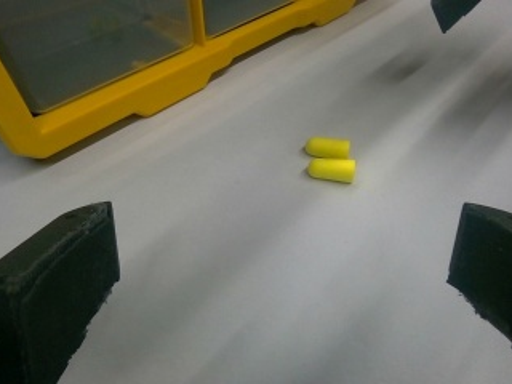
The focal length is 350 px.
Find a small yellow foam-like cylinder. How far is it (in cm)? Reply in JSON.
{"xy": [336, 170], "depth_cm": 18.6}
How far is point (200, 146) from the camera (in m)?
0.213
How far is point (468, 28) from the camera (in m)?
0.321
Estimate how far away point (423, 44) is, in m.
0.301
